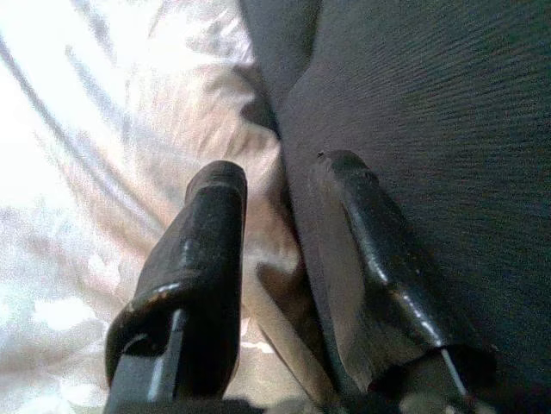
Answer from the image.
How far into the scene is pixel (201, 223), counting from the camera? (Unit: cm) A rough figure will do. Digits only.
6
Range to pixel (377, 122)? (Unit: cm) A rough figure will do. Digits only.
13
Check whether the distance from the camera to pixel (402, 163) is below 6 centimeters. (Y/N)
N
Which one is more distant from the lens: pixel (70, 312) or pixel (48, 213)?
pixel (48, 213)
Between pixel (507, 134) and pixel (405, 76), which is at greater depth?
pixel (405, 76)
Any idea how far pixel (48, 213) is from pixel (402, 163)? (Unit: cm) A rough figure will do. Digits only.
20
